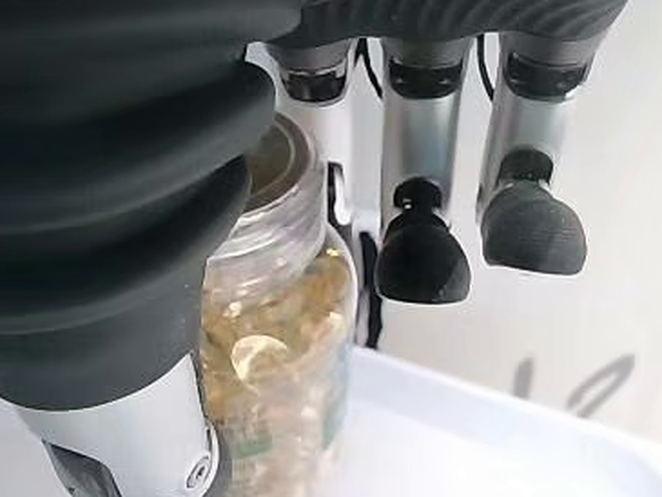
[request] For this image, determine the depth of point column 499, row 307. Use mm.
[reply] Somewhere near 696 mm.
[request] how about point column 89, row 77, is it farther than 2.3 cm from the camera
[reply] Yep
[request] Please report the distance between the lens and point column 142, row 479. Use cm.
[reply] About 8.8 cm from the camera.
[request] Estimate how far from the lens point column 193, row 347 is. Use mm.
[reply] Looks like 86 mm.
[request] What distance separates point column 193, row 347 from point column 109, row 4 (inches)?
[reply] Around 2.0 in, point to point.
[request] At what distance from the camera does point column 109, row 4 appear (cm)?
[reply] Approximately 4.7 cm.
